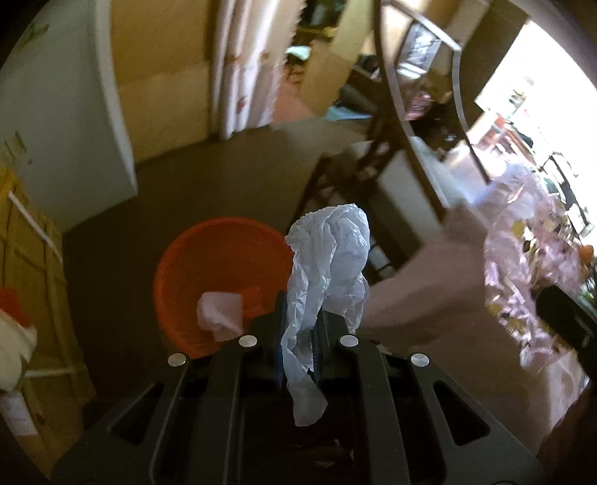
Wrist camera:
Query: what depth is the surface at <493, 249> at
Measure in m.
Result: 0.180 meters
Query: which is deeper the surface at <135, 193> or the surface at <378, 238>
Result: the surface at <135, 193>
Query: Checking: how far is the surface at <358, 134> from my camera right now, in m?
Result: 1.720 meters
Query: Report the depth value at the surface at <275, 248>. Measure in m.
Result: 0.345 meters
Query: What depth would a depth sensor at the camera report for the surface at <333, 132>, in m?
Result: 1.638 meters
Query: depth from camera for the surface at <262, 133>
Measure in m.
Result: 1.455 meters
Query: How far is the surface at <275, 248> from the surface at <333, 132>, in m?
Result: 1.569 meters
